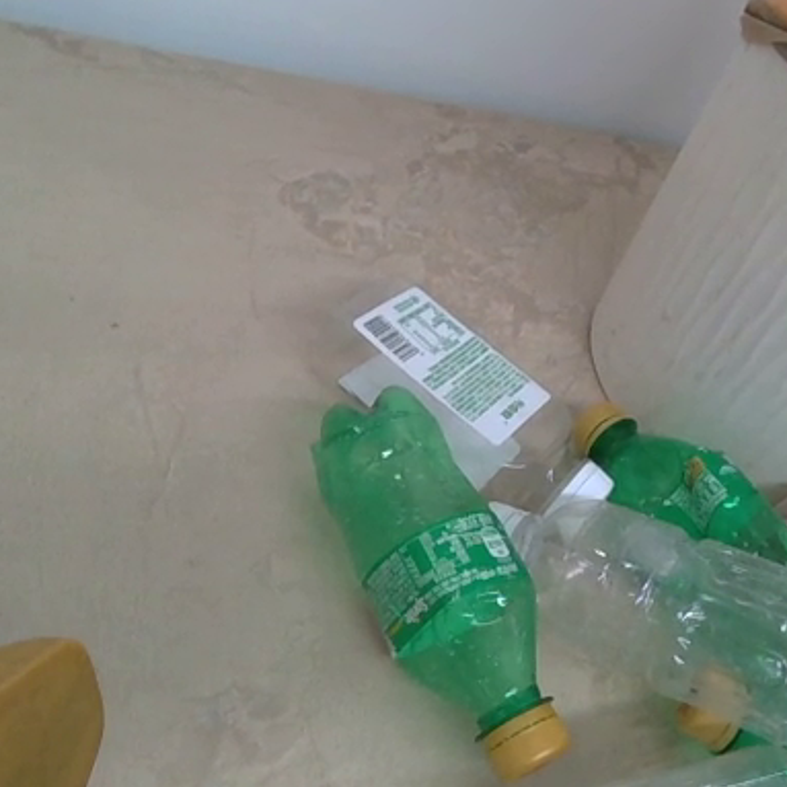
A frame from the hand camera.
1. If the gripper were to line up with the green bottle at pixel x=428, y=555, would it shift left or right?
left
2. Would the gripper still be short of the green bottle at pixel x=428, y=555 after advancing 20 centimetres in the direction it points?
nope
